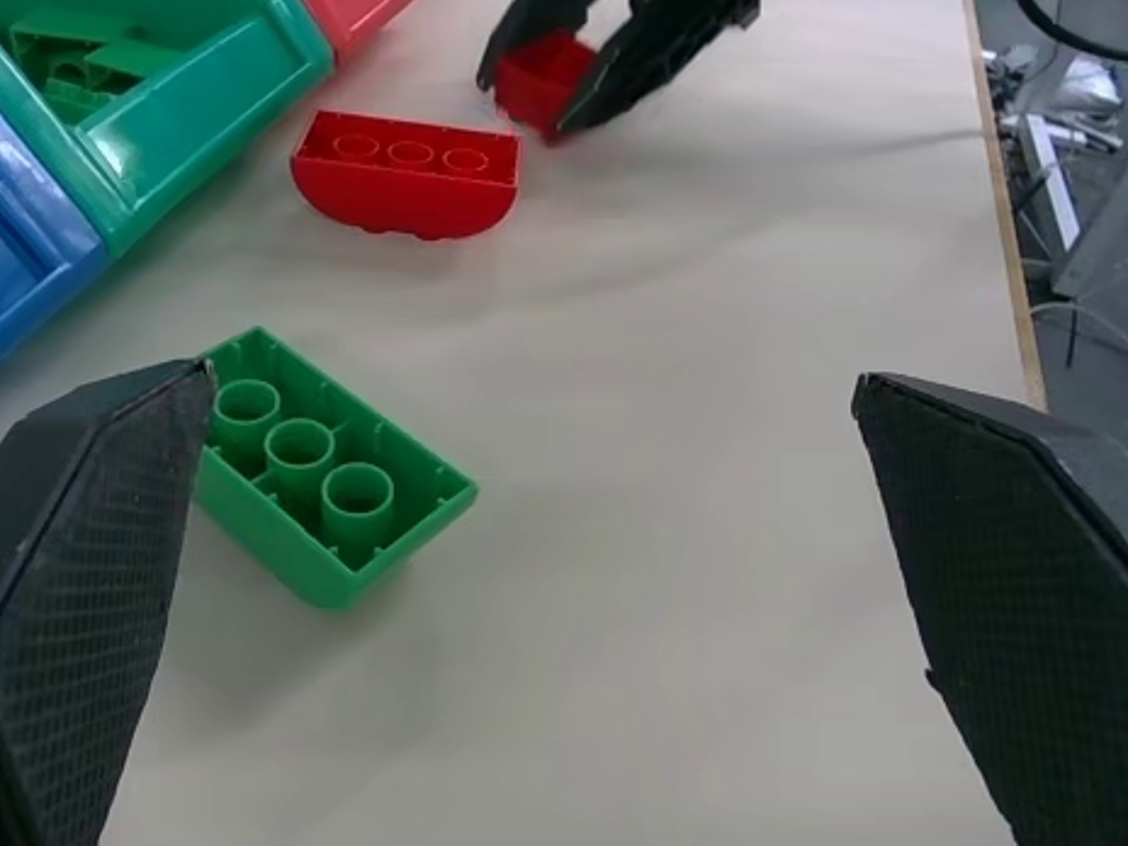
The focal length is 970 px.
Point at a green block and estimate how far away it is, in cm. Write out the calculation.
Position in the image: (331, 494)
Edges: (250, 551), (360, 402)
Span in the image = sqrt((360 - 250)^2 + (551 - 402)^2) = 185 px
Physical span ≈ 3.5 cm
Depth = focal length * physical span / span in the image = 970 * 3.5 / 185 = 18.4 cm
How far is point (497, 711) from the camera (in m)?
0.169
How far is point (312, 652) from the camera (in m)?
0.175
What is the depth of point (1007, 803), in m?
0.074
